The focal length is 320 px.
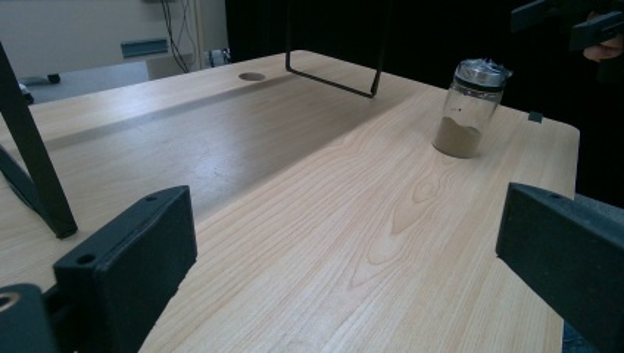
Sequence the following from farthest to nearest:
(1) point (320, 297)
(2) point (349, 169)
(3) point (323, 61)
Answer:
(3) point (323, 61)
(2) point (349, 169)
(1) point (320, 297)

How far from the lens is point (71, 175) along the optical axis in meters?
0.336

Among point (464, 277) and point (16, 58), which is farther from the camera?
point (16, 58)

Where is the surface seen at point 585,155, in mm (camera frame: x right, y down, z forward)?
(901, -73, 1049)

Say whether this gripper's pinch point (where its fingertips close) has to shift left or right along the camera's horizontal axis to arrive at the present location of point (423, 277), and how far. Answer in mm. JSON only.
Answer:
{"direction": "right", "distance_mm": 82}

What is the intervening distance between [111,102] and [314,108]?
0.315m

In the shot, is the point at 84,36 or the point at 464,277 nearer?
the point at 464,277

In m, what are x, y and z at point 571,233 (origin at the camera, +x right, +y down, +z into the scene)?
(0.059, 0.013, 0.072)

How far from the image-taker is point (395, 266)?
269mm

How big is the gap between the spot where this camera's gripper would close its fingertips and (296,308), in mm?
147

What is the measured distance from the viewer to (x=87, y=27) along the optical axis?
1.287 metres

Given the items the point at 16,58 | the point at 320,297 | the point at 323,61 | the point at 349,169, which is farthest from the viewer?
the point at 16,58

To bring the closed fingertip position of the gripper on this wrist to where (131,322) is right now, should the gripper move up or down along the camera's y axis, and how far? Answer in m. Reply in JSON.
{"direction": "down", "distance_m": 0.021}

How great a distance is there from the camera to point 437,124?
523 millimetres

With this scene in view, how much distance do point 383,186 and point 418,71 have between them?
1.020 m

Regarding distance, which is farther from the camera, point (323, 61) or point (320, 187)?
point (323, 61)

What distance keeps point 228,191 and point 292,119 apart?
196mm

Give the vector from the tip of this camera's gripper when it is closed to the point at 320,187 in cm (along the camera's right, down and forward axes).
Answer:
(-0.1, 0.4, 23.9)

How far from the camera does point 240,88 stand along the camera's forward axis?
0.576 m

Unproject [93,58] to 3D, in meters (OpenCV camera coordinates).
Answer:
(-0.939, -0.512, 1.361)

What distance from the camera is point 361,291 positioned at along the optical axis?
9.70 inches

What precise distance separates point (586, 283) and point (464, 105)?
37.9cm

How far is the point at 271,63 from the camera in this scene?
723mm

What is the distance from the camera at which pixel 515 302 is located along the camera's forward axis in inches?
9.85

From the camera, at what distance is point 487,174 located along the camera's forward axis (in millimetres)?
408

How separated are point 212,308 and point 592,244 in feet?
0.716

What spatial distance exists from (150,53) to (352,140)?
1.459 meters
